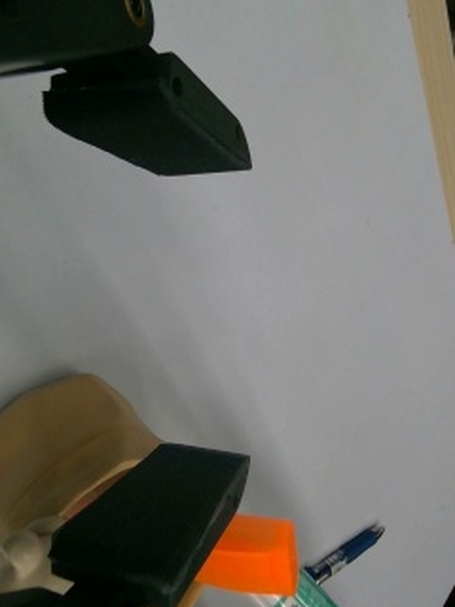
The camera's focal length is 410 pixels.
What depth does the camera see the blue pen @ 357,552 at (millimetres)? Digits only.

350

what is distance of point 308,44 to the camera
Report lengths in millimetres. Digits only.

249

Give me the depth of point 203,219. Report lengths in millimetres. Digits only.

226

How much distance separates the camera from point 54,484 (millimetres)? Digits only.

131

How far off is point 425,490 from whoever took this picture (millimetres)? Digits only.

427

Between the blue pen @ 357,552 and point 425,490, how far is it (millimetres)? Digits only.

123

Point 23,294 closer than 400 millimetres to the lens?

Yes

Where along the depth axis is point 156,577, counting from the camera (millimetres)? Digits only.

73

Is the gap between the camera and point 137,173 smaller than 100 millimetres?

No

